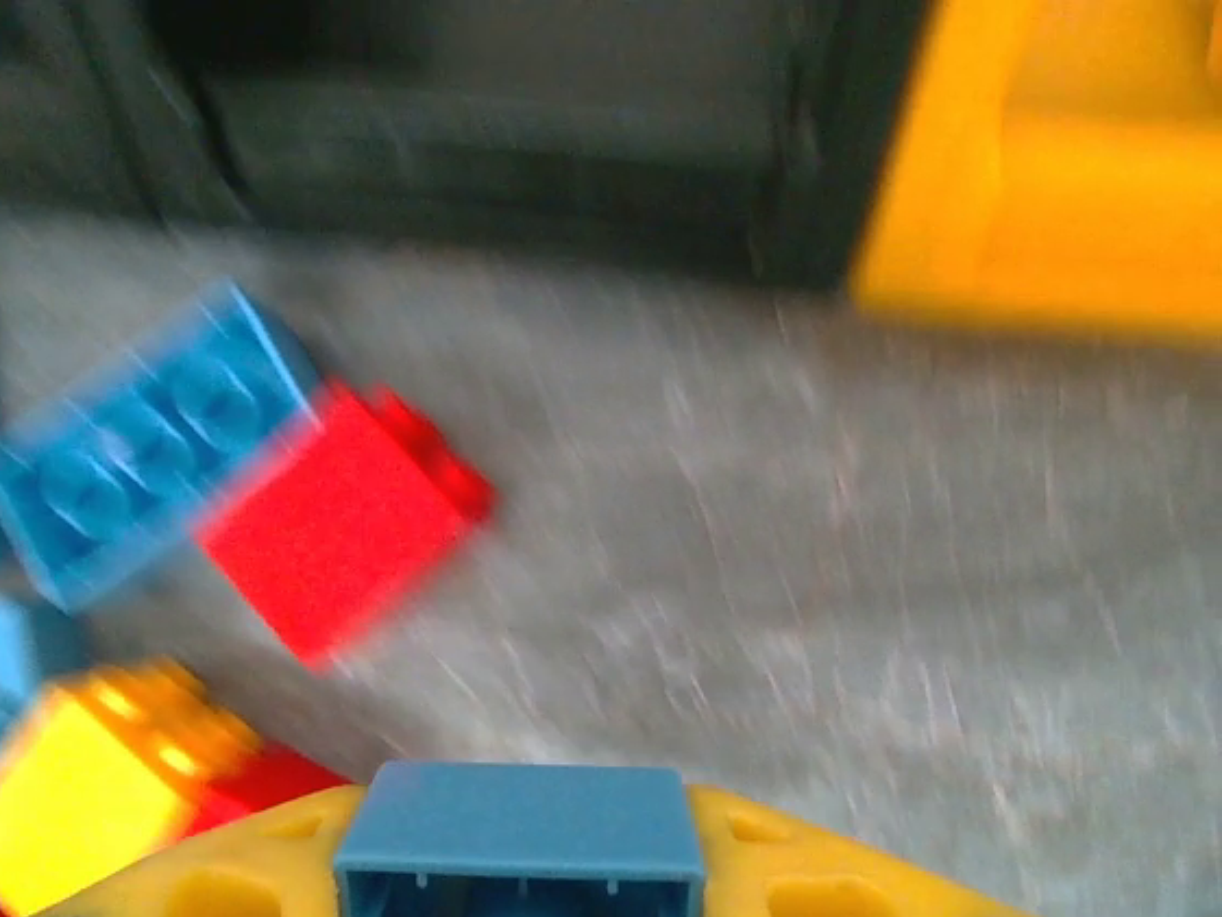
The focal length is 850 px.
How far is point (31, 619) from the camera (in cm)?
17.1
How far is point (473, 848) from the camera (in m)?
0.07
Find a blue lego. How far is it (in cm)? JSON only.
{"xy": [521, 902], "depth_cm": 7.6}
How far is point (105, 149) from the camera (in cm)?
14.3
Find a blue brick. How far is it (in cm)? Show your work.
Pixel: (101, 478)
Edges: (14, 541), (301, 351)
Size in pixels = √((301 − 14)² + (541 − 351)²) = 344 px
Real size ≈ 6.6 cm
Distance = focal length × real size ÷ size in pixels = 850 × 6.6 ÷ 344 = 16.3 cm
